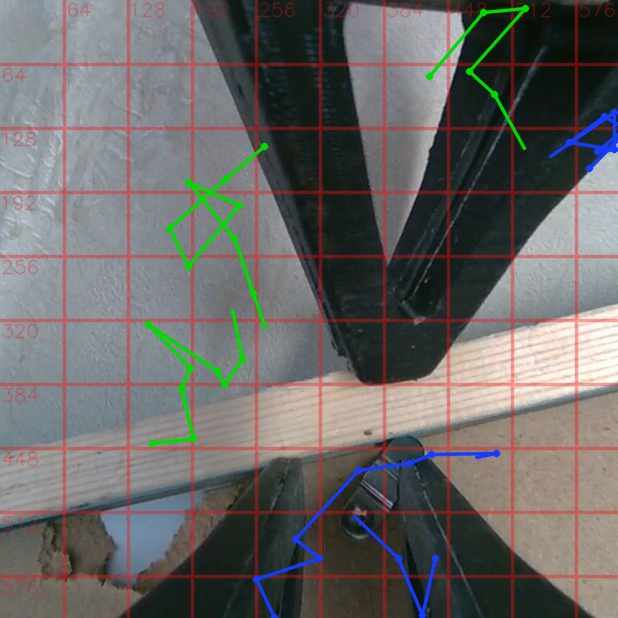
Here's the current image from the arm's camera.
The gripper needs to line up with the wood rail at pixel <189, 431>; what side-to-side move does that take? 3.1 cm left
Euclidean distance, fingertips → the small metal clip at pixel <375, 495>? approx. 0.5 cm
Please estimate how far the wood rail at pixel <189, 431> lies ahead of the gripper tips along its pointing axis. approx. 0.5 cm
